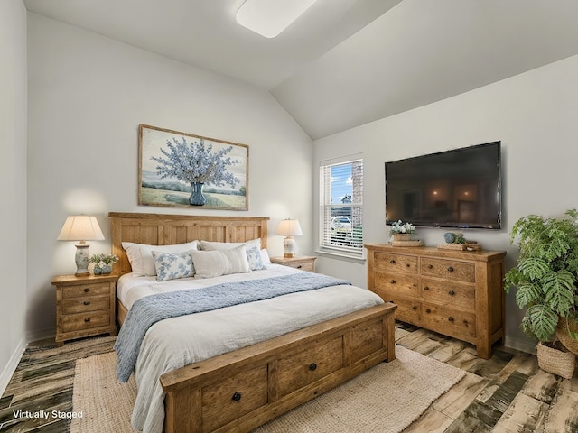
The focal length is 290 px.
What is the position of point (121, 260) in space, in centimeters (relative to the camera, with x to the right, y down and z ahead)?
(-185, 48, 317)

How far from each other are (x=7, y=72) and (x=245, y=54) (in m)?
2.23

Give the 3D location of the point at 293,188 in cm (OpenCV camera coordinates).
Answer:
(8, -47, 475)

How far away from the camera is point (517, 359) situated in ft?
8.15

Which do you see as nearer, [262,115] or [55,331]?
[55,331]

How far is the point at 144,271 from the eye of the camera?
9.80 feet

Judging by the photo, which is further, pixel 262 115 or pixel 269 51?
pixel 262 115

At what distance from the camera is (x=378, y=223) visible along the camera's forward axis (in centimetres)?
396

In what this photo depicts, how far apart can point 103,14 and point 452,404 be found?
14.5ft

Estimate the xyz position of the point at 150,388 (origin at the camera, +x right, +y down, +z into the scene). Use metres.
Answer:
(-0.71, 0.88, 1.47)

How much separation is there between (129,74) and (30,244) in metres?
2.09

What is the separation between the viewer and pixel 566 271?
2.08m

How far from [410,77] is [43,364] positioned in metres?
4.41

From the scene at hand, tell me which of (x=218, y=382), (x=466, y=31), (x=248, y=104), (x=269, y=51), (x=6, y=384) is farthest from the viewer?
(x=248, y=104)

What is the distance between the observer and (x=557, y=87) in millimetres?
2484

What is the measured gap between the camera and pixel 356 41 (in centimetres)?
316

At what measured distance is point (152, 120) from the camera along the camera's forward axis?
3445 millimetres

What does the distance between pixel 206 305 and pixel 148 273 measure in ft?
4.34

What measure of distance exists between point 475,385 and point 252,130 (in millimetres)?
3842

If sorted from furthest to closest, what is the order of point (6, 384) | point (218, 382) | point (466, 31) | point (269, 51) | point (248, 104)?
point (248, 104) → point (269, 51) → point (466, 31) → point (6, 384) → point (218, 382)

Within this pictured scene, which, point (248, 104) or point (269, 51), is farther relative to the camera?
point (248, 104)

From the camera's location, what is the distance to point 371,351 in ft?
7.52

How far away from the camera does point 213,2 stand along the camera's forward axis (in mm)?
2586
